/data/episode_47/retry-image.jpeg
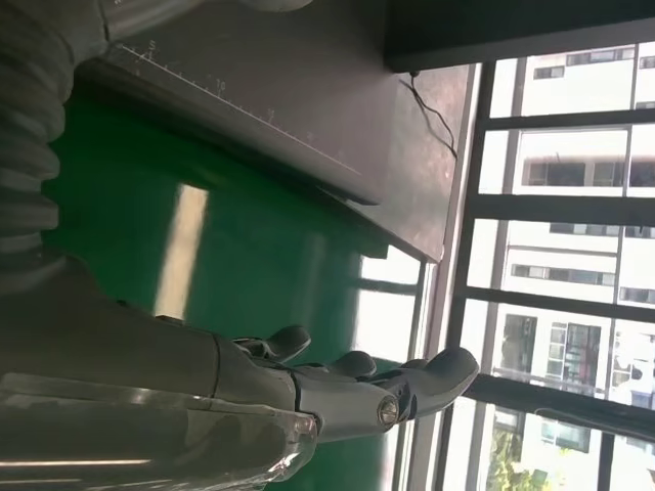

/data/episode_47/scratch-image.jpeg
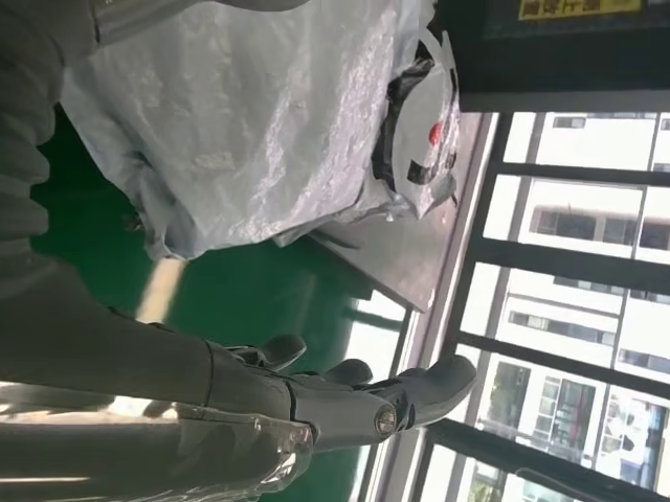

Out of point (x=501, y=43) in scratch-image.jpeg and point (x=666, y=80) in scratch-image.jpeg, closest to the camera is point (x=666, y=80) in scratch-image.jpeg.
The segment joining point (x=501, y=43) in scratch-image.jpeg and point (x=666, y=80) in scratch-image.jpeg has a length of 4.9 inches.
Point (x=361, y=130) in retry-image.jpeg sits 16.3 inches from the camera.
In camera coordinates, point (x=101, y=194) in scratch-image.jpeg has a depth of 10.6 inches.
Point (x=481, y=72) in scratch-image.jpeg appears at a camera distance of 14.5 inches.
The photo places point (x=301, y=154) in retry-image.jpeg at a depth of 13.6 inches.
